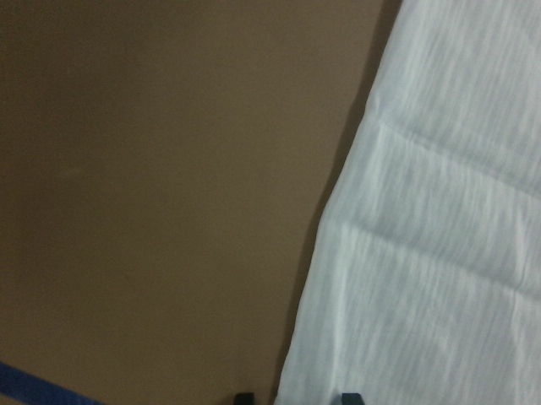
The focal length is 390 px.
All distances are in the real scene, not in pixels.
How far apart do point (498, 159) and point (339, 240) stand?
3.31 inches

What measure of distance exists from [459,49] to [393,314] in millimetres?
123

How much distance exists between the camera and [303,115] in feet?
0.539

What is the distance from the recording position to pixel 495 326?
17.4 cm

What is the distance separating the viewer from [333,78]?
0.546ft

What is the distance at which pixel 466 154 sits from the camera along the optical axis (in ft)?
0.581

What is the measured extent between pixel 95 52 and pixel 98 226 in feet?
0.224

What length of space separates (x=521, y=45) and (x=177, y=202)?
0.172 m

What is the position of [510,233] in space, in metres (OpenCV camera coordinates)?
(0.108, 0.013, 0.177)

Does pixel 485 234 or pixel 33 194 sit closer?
pixel 33 194

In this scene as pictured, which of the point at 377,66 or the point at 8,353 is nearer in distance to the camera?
the point at 8,353

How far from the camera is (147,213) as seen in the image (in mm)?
154

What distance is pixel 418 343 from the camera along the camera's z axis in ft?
0.553

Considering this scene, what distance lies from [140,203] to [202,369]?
0.227 feet

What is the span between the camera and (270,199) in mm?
159

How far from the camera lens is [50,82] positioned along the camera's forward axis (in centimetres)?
15.1

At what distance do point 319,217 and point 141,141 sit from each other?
78 mm

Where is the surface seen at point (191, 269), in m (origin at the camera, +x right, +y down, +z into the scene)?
(-0.031, 0.026, 0.155)

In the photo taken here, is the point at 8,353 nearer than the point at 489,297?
Yes

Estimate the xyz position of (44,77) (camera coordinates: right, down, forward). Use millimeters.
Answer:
(-87, -49, 151)

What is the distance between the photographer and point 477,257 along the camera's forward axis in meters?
0.174
